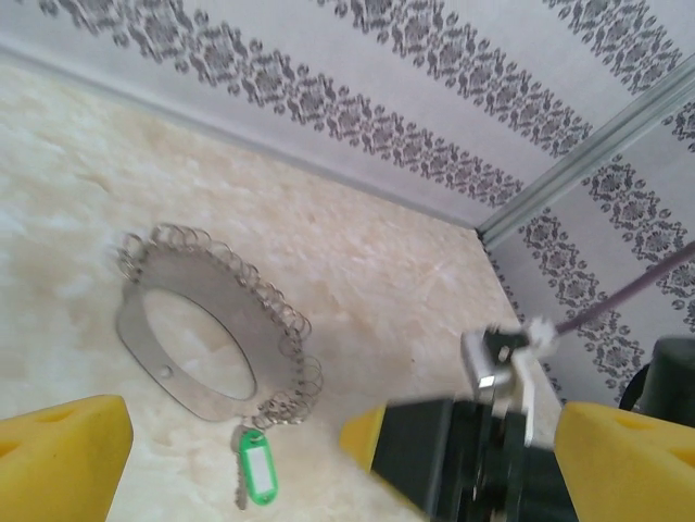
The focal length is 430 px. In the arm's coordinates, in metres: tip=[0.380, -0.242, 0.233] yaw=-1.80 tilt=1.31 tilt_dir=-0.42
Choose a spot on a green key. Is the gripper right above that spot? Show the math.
Green key: pixel (254, 448)
Going straight down, the gripper lands: below the picture
Error right in the picture ≈ 0.076 m
Error up in the picture ≈ 0.082 m
Picture right, in the arm's axes = (cos(yaw), sin(yaw)) = (cos(-1.80), sin(-1.80)) = (-0.227, -0.974)
Picture up, in the arm's axes = (-sin(yaw), cos(yaw)) = (0.974, -0.227)
Move = error right * picture right + error up * picture up = 0.076 * (-0.227, -0.974) + 0.082 * (0.974, -0.227) = (0.063, -0.093) m
New position = tip + move = (0.380, -0.242) + (0.063, -0.093) = (0.443, -0.335) m
Length of the move = sqrt(0.063^2 + (-0.093)^2) = 0.112 m
Lined up (within 0.02 m)? 0.112 >= 0.02, so no
